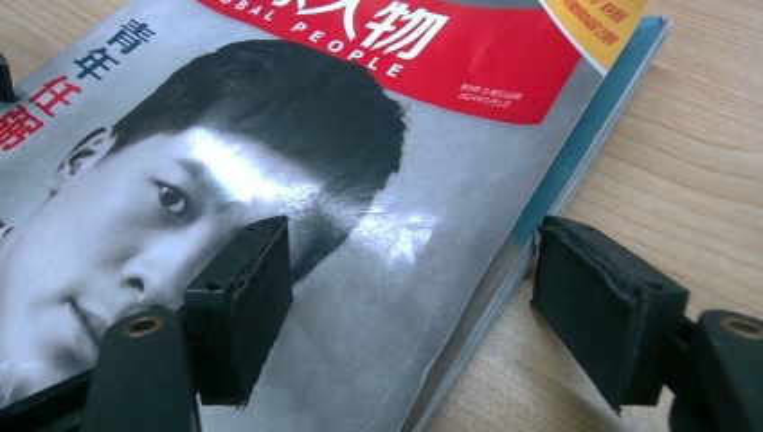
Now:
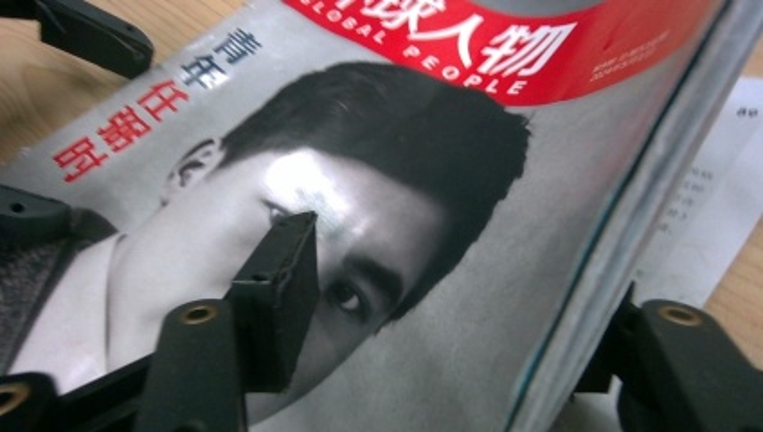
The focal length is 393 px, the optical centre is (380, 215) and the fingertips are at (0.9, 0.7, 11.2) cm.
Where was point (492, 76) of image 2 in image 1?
[373, 52]
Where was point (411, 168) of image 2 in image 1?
[295, 141]
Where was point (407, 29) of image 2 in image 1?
[295, 6]
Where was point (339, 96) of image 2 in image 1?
[228, 74]
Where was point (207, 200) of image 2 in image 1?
[97, 186]
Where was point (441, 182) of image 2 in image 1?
[325, 154]
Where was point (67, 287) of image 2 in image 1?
out of view
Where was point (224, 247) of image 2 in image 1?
[113, 228]
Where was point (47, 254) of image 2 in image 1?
out of view
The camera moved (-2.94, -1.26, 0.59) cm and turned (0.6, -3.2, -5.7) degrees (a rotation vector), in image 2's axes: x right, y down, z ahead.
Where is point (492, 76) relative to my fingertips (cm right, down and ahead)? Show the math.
Match in image 1: (373, 52)
Lens distortion: small
Without the rotation = (373, 52) rotated by (-0.6, 3.2, 5.7) degrees = (411, 58)
Parallax in x = 411 − 492 = -81 px
Pixels from centre = 411 − 380 = 31 px
Depth = (focal length × move right − pixels from centre × move ahead) ÷ parallax = (393 × (-2.94) − 31 × 0.59) ÷ (-81) = (-1155.42 − 18.29) ÷ (-81) = -1173.71 ÷ (-81) = 14.5 cm
Right of the camera = (x − centre x) × depth ÷ focal length = (492 − 380) × 14.5 ÷ 393 = 4.1 cm
Down from the camera = (y − centre y) × depth ÷ focal length = (76 − 215) × 14.5 ÷ 393 = -5.1 cm
From the fingertips = (right, down, depth) − fingertips = (4.1, -5.1, 14.5) − (0.9, 0.7, 11.2) = (3.2, -5.8, 3.3) cm
Between the fingers? no
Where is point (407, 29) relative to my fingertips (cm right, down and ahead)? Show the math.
Match in image 1: (295, 6)
Lens distortion: small
Without the rotation = (295, 6) rotated by (-0.6, 3.2, 5.7) degrees = (339, 7)
Parallax in x = 339 − 407 = -68 px
Pixels from centre = 339 − 380 = -41 px
Depth = (focal length × move right − pixels from centre × move ahead) ÷ parallax = (393 × (-2.94) − (-41) × 0.59) ÷ (-68) = (-1155.42 − (-24.19)) ÷ (-68) = -1131.23 ÷ (-68) = 16.6 cm
Right of the camera = (x − centre x) × depth ÷ focal length = (407 − 380) × 16.6 ÷ 393 = 1.1 cm
Down from the camera = (y − centre y) × depth ÷ focal length = (29 − 215) × 16.6 ÷ 393 = -7.9 cm
From the fingertips = (right, down, depth) − fingertips = (1.1, -7.9, 16.6) − (0.9, 0.7, 11.2) = (0.2, -8.6, 5.4) cm
Between the fingers? no
